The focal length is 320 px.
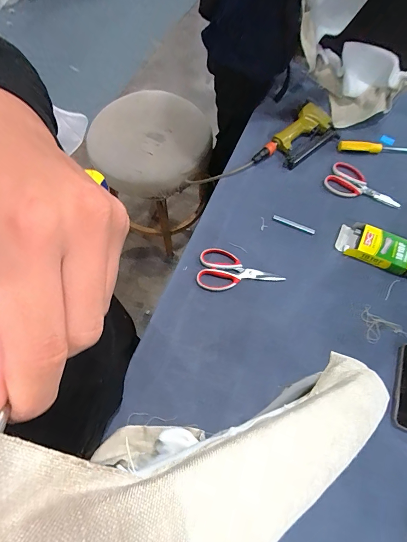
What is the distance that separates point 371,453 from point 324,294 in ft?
0.996

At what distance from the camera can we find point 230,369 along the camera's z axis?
62.6 cm

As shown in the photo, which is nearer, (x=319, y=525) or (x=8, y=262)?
(x=8, y=262)

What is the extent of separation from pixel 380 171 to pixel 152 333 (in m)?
0.713

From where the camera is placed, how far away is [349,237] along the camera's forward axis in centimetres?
74.7

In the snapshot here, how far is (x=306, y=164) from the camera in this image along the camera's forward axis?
83.1 cm

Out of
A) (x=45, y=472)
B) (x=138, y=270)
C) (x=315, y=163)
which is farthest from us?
(x=138, y=270)

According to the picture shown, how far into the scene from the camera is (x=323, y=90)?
940 millimetres

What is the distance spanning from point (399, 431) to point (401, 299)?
0.883ft

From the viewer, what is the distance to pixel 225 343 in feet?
2.143

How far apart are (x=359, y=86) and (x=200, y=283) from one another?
2.639ft

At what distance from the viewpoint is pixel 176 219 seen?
5.819ft

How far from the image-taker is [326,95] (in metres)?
0.938

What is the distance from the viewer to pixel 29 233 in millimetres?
107

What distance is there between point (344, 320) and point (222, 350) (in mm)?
266

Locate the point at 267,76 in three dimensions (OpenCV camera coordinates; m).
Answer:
(0.183, -0.561, 0.912)

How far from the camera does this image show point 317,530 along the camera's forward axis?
53.8cm

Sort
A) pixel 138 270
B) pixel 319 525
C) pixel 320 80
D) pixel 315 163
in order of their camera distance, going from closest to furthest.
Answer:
pixel 319 525 < pixel 315 163 < pixel 320 80 < pixel 138 270

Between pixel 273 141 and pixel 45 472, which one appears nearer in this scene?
pixel 45 472

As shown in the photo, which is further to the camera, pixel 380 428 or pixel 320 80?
pixel 320 80

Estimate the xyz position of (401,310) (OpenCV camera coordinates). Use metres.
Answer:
(0.422, 0.085, 0.676)

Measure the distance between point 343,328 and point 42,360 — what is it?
648 millimetres

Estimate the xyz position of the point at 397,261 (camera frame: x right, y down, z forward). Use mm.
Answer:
(422, -20, 687)
